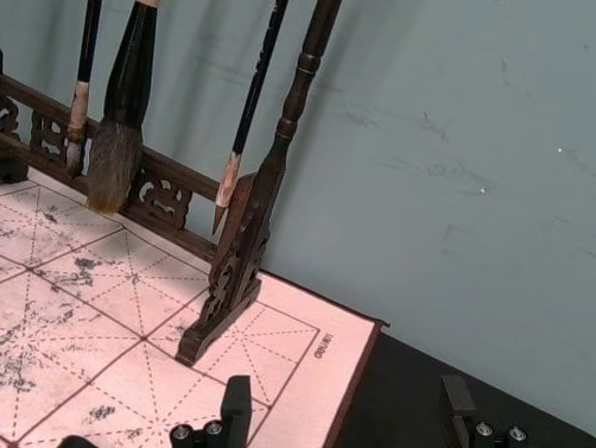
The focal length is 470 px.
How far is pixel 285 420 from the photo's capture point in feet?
0.97

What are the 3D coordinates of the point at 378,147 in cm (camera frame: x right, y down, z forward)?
(6.7, -6.3, 38.9)

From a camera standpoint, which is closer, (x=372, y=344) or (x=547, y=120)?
(x=547, y=120)

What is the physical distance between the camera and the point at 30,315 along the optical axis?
0.31 metres

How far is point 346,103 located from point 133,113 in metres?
0.17

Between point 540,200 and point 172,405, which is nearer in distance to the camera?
point 172,405

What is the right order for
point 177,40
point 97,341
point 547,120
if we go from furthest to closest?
point 177,40
point 547,120
point 97,341

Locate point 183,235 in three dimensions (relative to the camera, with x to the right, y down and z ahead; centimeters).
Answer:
(-8.3, 0.9, 34.6)

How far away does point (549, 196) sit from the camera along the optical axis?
357 mm

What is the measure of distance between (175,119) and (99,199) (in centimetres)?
13.9

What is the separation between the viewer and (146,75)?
0.30 metres

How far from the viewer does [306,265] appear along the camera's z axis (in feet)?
1.45

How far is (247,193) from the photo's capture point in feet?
1.02

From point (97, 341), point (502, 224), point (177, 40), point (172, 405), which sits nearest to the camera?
point (172, 405)

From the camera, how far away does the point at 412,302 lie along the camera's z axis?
0.42 metres

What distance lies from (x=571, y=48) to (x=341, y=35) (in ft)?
0.55

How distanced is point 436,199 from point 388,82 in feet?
0.34

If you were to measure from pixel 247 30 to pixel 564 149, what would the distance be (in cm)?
27.0

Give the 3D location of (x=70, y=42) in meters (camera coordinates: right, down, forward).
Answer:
(-0.213, -0.170, 0.455)

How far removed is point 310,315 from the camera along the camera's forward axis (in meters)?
0.40

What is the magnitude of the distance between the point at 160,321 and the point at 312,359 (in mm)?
117

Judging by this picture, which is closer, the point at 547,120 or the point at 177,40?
the point at 547,120

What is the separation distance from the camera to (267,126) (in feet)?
1.37
